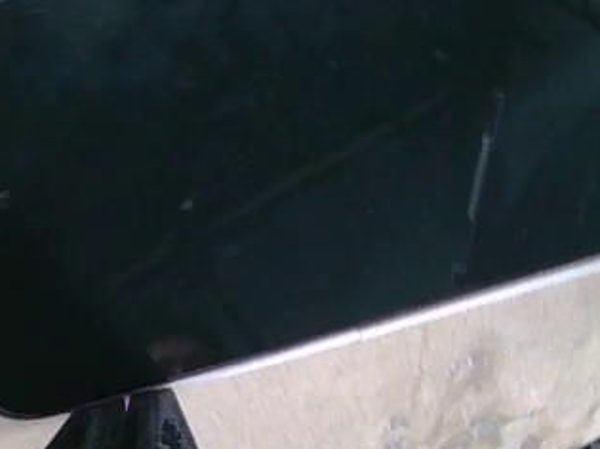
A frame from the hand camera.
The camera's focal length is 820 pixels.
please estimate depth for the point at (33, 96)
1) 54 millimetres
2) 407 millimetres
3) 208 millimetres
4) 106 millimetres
4)
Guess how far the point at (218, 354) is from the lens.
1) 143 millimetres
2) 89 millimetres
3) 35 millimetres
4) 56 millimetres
1)
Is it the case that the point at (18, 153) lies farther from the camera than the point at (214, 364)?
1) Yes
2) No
2)
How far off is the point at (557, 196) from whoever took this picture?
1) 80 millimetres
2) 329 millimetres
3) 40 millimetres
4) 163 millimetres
4)
